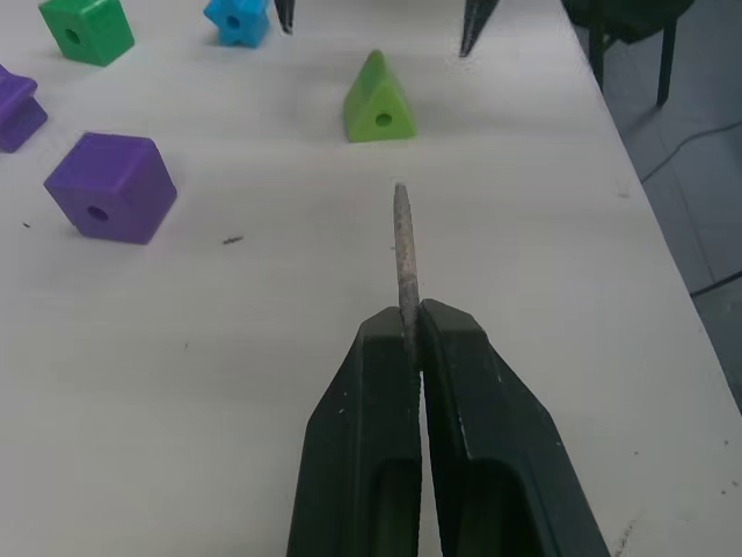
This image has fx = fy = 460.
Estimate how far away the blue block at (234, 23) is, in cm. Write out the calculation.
Physical size ≈ 3.0 cm
Endpoints: (215, 23), (268, 23)
Apparent size = 268 − 215 = 53 px
Distance from the camera = focal length × physical size / apparent size = 460 × 3.0 / 53 = 26.0 cm
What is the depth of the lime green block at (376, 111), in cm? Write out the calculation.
Physical size ≈ 3.6 cm
Endpoints: (364, 63), (383, 139)
Apparent size = √((383 − 364)² + (139 − 63)²) = 78 px
Distance from the camera = focal length × physical size / apparent size = 460 × 3.6 / 78 = 21.2 cm
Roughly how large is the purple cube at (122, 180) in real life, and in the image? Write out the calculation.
Physical size ≈ 4.3 cm
Endpoints: (80, 231), (153, 143)
Apparent size = √((153 − 80)² + (231 − 143)²) = 114 px
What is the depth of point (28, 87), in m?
0.205
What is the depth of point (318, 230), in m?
0.177
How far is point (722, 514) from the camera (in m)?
0.115
